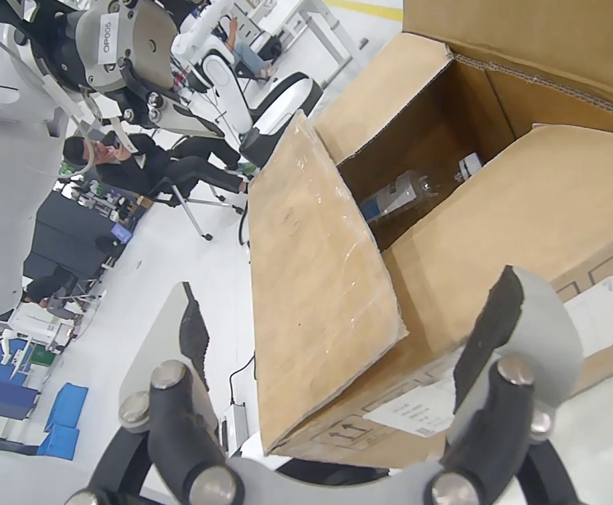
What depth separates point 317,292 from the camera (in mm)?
193

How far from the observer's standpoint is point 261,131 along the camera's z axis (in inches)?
84.62

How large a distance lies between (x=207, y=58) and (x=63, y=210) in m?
4.045

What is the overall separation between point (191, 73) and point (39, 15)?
213.7 centimetres

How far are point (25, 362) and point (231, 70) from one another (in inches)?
183.23

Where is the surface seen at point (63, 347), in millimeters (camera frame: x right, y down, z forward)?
(-3448, 1348, 4698)

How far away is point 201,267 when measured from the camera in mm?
2613

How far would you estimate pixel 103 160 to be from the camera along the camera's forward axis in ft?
7.308

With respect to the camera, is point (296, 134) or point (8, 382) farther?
point (8, 382)

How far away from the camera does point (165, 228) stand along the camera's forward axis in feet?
13.212

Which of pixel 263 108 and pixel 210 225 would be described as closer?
pixel 263 108

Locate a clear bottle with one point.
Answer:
(411, 189)

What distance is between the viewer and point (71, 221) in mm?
4880

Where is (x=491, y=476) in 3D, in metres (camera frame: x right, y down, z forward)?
(0.036, 0.044, 0.055)

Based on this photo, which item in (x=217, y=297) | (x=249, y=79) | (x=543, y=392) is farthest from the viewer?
(x=249, y=79)

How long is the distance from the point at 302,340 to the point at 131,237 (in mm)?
5893

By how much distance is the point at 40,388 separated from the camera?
4315mm

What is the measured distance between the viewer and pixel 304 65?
3.327 meters
